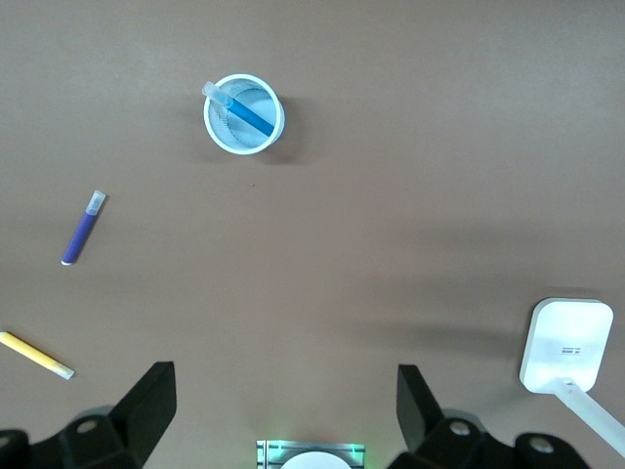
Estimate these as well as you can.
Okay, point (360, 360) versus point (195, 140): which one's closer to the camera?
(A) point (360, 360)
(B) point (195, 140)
B
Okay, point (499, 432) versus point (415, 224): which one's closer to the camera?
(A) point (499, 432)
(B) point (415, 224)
B
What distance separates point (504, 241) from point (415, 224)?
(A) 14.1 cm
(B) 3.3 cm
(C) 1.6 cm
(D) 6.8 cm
A
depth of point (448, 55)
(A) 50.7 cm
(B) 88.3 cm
A
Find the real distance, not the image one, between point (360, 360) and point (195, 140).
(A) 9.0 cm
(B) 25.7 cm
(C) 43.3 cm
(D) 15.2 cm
C
